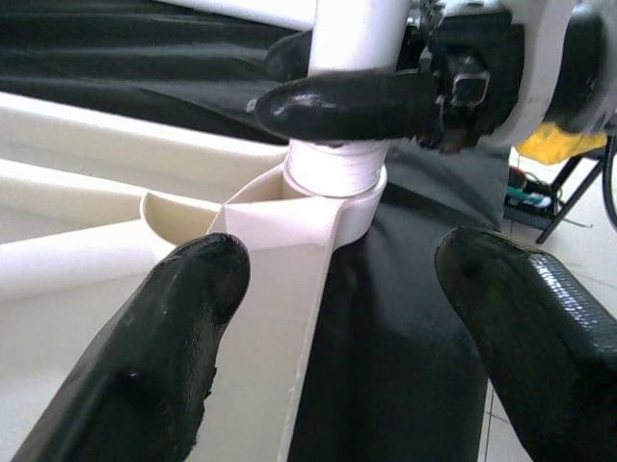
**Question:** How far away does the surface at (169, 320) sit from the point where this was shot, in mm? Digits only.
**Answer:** 63

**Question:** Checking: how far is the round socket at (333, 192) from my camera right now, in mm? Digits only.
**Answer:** 194

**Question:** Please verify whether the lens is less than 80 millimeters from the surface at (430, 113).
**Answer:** Nope

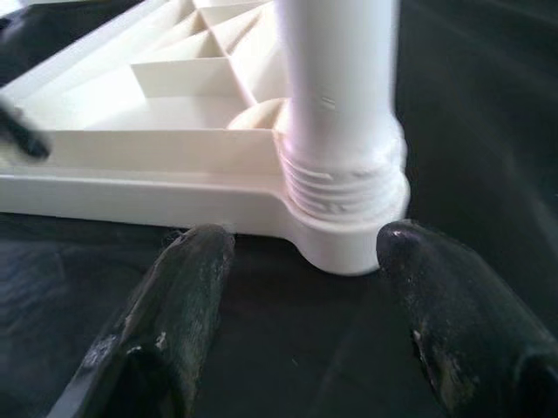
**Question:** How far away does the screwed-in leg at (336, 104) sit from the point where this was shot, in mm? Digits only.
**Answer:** 115

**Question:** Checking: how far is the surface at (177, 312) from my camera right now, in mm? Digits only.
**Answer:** 64

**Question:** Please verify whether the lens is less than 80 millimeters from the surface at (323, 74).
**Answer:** Nope

